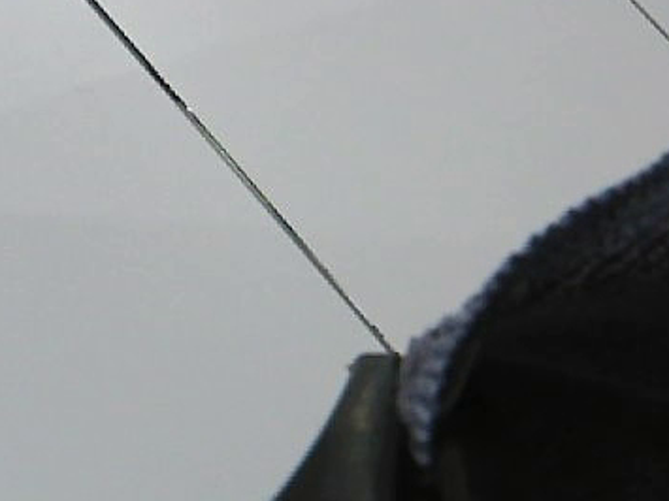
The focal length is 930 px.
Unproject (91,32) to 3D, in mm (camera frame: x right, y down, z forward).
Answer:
(-225, -203, 875)

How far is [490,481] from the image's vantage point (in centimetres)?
8.6

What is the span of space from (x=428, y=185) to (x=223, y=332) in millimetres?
219

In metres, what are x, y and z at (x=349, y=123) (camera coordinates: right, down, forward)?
(0.013, -0.113, 0.824)

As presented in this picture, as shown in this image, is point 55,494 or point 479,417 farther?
point 55,494

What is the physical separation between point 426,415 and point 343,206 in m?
0.72

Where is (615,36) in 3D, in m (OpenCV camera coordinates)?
(0.244, -0.185, 0.782)

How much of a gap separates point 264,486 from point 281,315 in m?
0.14

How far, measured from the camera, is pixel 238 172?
0.83 m

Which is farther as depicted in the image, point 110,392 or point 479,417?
point 110,392

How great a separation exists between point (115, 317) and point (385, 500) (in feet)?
2.57

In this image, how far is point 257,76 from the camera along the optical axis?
845 mm

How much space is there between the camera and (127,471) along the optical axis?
0.82 meters

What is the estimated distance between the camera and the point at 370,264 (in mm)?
808

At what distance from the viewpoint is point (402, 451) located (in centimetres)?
9.7

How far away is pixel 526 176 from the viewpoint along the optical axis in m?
0.79

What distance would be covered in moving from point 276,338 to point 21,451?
9.43 inches

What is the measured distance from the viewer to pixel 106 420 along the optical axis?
0.83 metres

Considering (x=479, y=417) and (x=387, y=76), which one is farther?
(x=387, y=76)

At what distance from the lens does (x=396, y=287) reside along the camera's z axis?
80.0 cm

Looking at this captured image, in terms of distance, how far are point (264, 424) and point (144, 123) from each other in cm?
29.2
